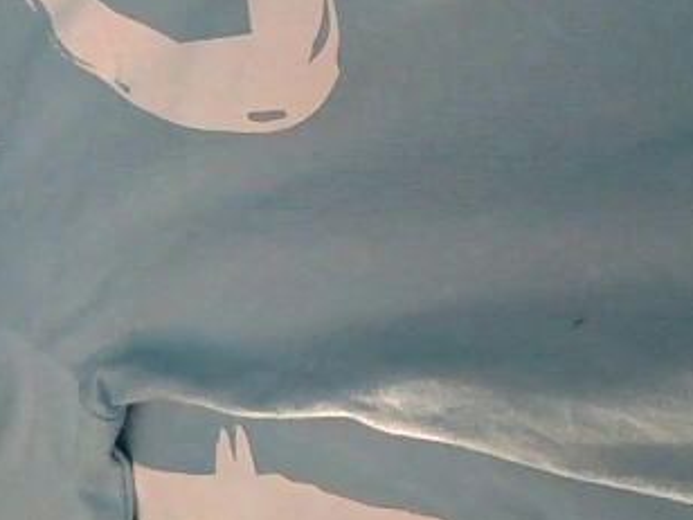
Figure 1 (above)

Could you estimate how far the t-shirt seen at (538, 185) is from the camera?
About 6.4 inches.

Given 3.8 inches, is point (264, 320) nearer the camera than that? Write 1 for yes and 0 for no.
0

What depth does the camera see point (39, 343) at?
About 11.1 inches.

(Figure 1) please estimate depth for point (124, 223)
About 9.4 inches.

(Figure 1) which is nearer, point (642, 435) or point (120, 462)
Point (642, 435).

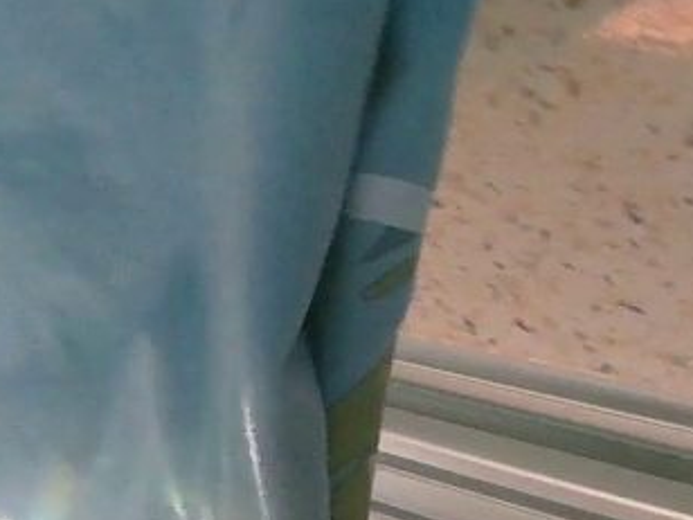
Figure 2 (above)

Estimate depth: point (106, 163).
About 7.1 inches.

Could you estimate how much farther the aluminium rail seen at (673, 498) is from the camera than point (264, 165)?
About 3.8 inches.

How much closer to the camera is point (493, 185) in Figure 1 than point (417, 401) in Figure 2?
2.9 inches.

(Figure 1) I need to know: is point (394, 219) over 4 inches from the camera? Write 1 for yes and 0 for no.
1

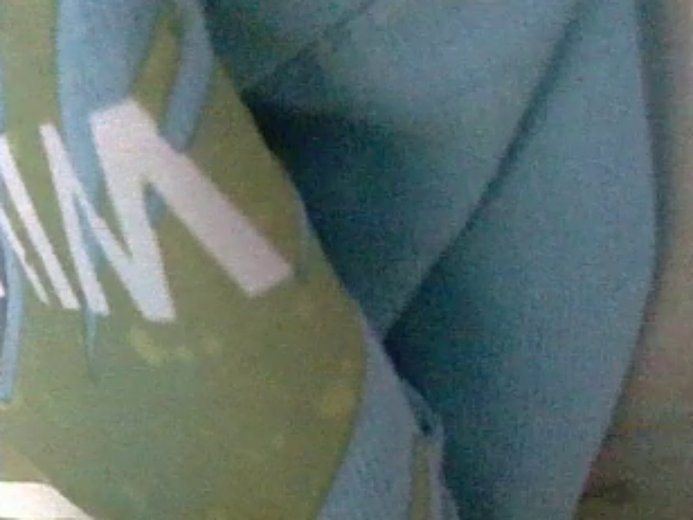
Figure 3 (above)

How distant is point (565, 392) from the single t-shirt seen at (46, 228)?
About 1.7 inches.

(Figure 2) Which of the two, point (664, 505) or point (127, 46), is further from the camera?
Point (664, 505).

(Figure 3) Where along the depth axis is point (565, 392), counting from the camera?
About 2.7 inches.

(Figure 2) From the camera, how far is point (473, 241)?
About 7.5 inches.

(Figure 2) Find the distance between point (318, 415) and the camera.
About 4.4 inches.

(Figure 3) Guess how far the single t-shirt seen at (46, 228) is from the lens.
About 2.8 inches.

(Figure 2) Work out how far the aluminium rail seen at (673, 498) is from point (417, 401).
About 2.7 inches.

